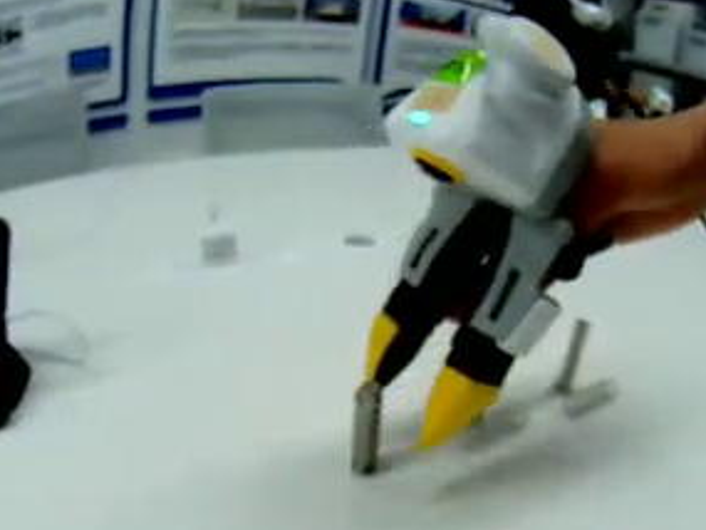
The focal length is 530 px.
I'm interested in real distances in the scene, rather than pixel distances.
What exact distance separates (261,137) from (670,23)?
2.416m

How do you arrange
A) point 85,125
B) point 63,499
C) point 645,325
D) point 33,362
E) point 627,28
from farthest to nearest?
point 627,28 → point 85,125 → point 645,325 → point 33,362 → point 63,499

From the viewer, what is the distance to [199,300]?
1.538 feet

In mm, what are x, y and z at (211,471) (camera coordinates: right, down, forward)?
(-84, 113, 276)

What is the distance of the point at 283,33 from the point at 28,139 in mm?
1096

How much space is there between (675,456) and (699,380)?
0.132m

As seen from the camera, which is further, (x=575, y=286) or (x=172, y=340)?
(x=575, y=286)

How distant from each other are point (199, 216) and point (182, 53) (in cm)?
157.0

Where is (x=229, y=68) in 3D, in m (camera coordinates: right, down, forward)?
(-0.530, -0.834, 2.059)

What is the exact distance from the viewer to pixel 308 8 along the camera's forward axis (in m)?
2.086

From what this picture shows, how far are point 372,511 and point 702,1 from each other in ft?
10.625

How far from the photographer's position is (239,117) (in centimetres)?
110.3

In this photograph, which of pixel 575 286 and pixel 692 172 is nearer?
pixel 692 172

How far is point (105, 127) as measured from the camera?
1926 mm

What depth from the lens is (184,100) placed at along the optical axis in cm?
203.3

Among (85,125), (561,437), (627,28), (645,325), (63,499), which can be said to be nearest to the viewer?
(63,499)

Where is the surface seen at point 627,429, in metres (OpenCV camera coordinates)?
(0.194, 0.112, 0.321)

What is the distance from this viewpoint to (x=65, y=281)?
504mm

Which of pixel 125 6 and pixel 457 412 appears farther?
pixel 125 6

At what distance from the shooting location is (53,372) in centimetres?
35.6

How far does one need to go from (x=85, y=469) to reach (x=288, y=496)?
12.8cm

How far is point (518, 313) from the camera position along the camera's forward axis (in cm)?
22.4

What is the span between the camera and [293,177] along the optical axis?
2.983ft
